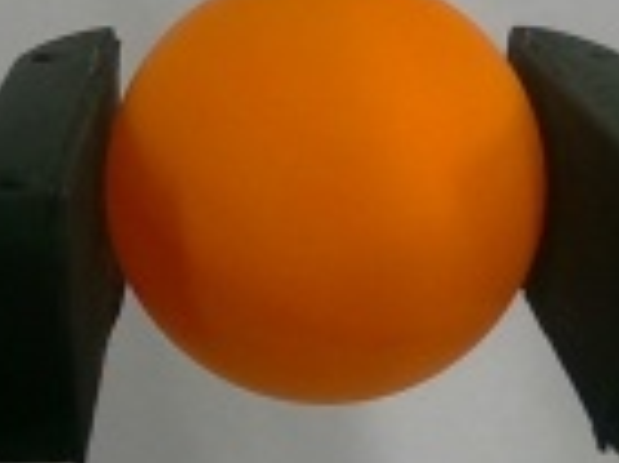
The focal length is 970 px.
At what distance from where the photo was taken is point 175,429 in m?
0.20

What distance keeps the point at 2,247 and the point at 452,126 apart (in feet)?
0.13

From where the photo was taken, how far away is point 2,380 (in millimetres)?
81

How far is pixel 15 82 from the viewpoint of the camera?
95 mm

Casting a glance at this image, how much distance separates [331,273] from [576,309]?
2.4 centimetres

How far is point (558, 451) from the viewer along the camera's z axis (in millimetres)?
203

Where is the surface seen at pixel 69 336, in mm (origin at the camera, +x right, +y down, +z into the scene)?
(-20, 8, 79)

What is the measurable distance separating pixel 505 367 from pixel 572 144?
114mm

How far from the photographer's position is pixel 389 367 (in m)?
0.09

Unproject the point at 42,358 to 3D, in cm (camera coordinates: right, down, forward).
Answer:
(-2.2, 1.0, 8.0)

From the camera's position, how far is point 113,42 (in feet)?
0.36

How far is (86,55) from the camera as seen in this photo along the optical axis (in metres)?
0.10

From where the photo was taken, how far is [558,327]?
0.318ft

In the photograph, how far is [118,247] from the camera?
96 millimetres

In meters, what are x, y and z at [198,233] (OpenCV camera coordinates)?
(-0.010, 0.000, 0.089)
